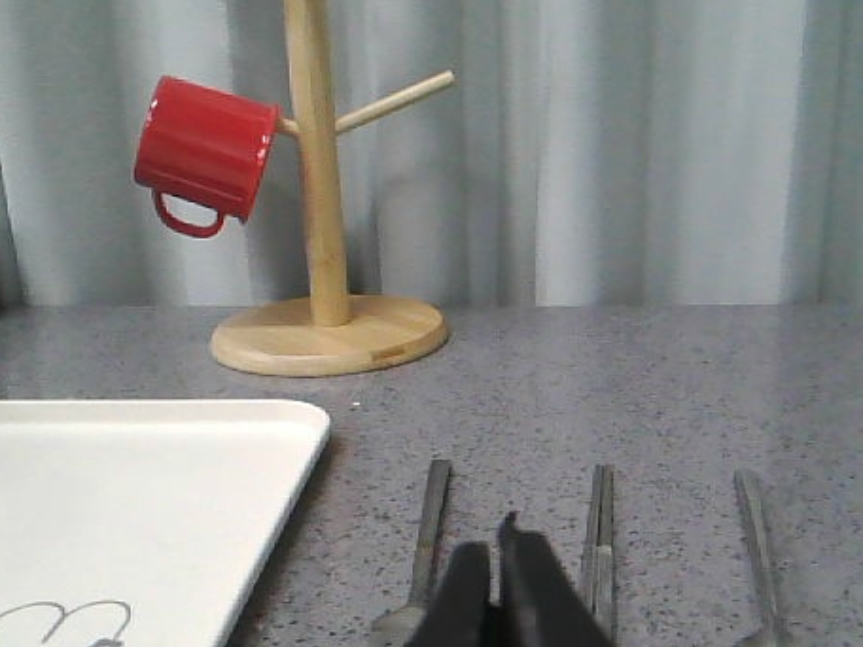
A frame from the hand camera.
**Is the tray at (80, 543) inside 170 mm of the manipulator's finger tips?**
No.

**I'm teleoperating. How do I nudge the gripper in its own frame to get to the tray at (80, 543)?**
159 mm left, 123 mm down, 211 mm forward.

